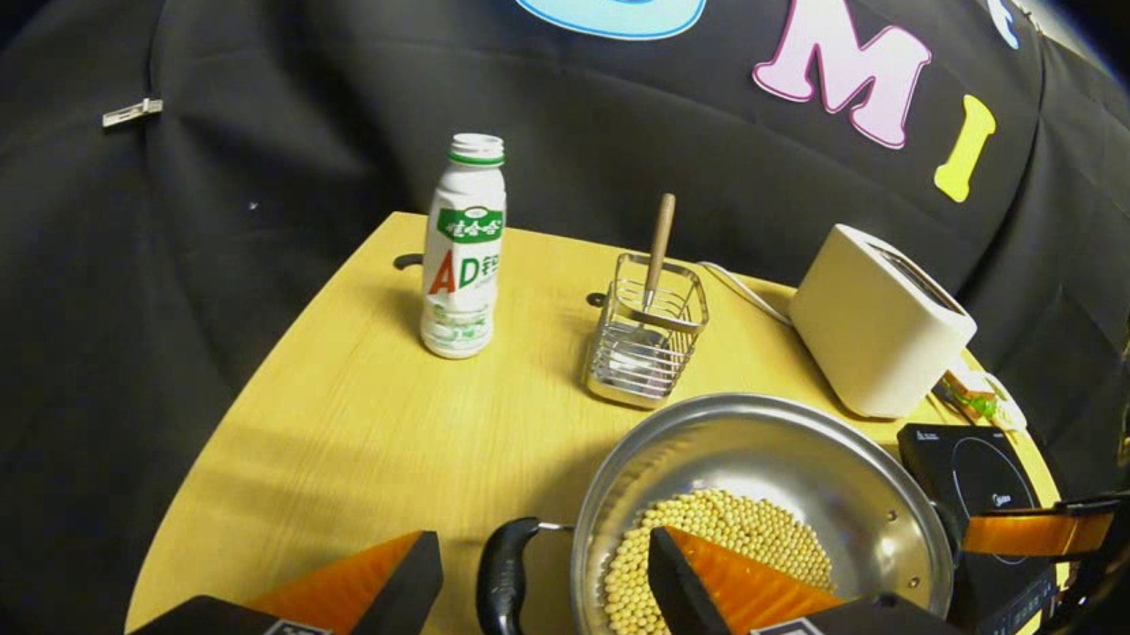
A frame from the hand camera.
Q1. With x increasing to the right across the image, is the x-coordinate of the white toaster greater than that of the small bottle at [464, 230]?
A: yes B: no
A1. A

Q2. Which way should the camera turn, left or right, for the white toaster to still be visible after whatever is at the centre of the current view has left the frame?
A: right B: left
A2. A

